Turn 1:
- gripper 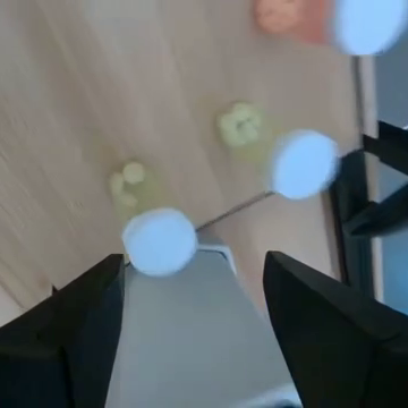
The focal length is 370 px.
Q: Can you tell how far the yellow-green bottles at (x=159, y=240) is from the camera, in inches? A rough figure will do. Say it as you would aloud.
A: five inches
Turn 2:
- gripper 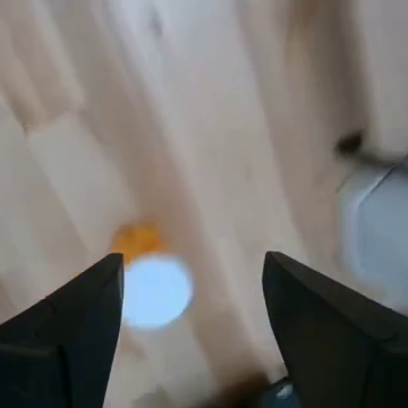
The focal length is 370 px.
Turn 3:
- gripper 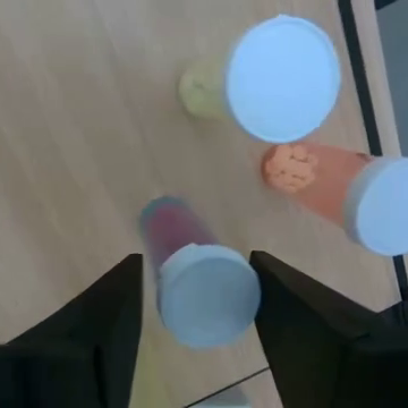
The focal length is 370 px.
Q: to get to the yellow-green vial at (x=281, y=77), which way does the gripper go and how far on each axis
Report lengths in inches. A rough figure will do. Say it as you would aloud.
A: right: one inch, up: two inches, back: zero inches
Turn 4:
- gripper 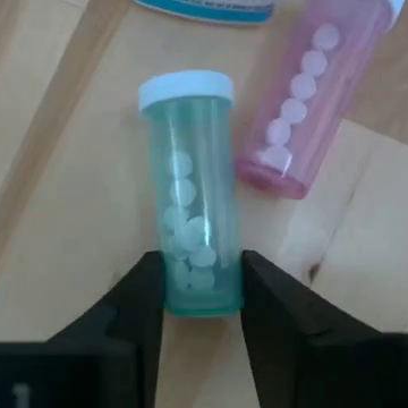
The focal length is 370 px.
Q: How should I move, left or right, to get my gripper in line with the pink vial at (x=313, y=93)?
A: right
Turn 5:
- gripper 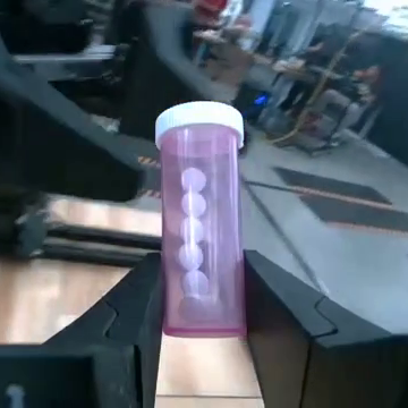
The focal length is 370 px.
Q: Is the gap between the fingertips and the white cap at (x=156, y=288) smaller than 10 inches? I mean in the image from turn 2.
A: yes
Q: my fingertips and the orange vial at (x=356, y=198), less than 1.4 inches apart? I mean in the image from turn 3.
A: no
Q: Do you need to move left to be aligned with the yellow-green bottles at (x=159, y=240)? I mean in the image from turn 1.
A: yes
